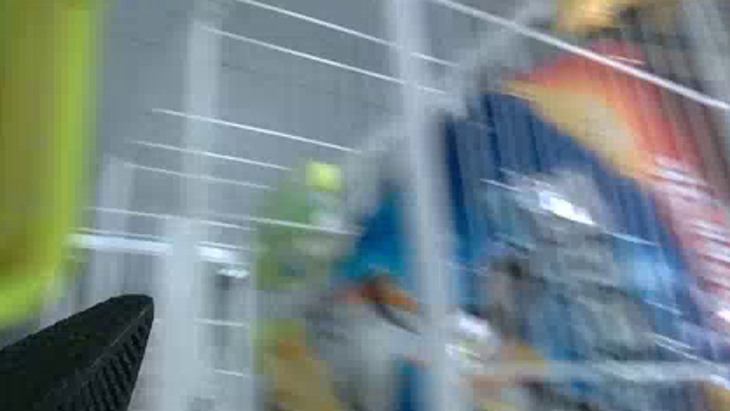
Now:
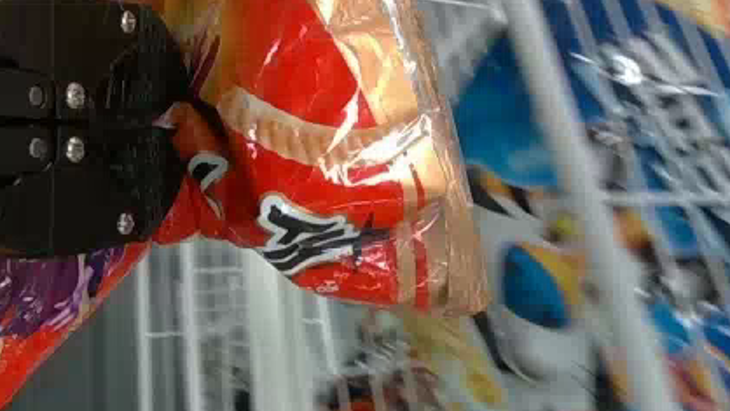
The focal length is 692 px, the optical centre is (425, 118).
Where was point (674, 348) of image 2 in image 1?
out of view
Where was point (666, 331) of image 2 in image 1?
out of view
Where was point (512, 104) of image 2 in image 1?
hidden
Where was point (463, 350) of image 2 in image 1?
out of view
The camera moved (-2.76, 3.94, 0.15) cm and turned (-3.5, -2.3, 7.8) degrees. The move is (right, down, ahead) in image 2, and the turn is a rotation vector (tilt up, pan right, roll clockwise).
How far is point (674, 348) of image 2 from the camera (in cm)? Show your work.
Match in image 1: out of view, so can't triangulate
Depth ≈ 35.8 cm
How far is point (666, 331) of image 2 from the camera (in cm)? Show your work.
Match in image 1: out of view, so can't triangulate
Depth ≈ 36.0 cm
